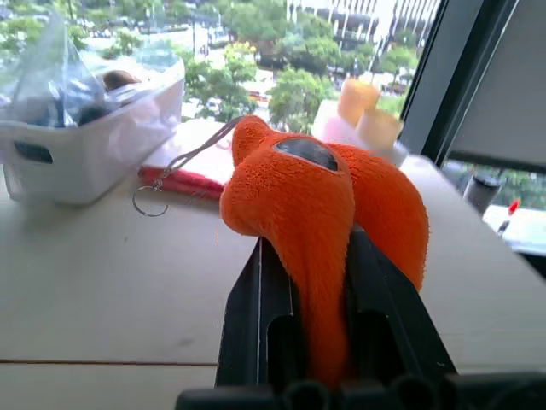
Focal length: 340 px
(1) Distance of the spot at (122, 159) from the lens, in millimeters? Format: JSON
Solution: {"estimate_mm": 394}
(2) Camera distance of the spot at (13, 103), in millimeters? Format: JSON
Solution: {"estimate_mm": 298}
(3) Quick one: depth of the spot at (476, 110), in millimeters? Format: JSON
Solution: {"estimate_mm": 741}
